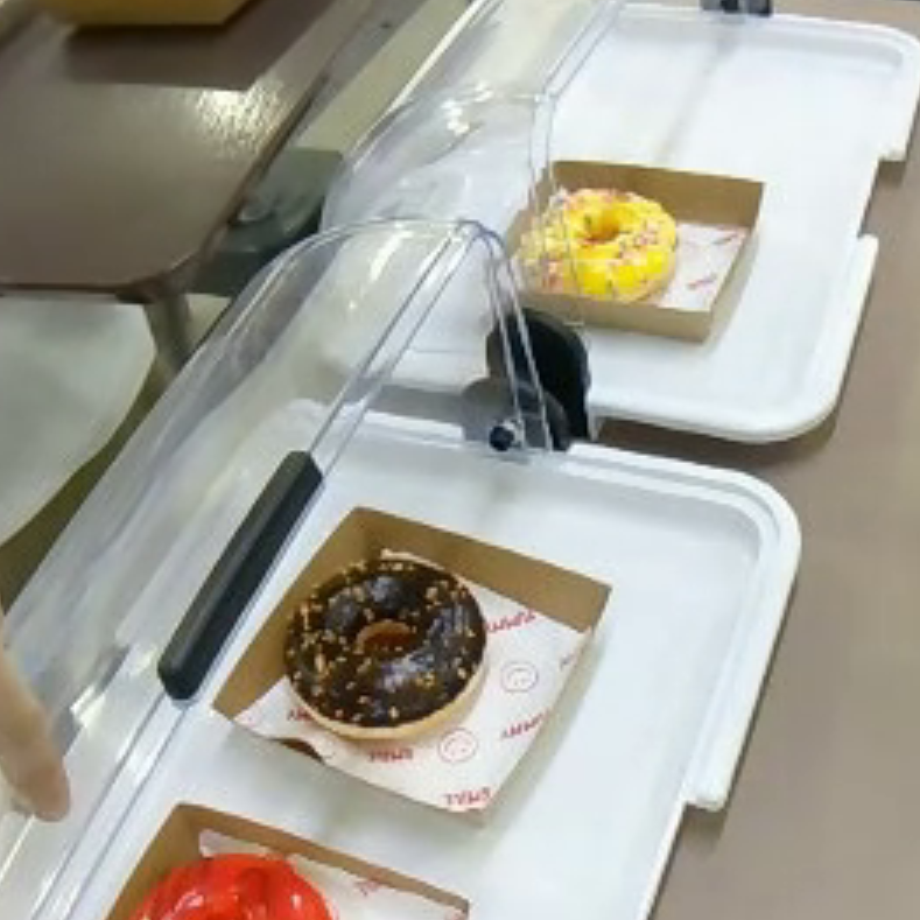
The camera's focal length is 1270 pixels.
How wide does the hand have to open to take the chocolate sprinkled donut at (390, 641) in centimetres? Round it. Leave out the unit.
9

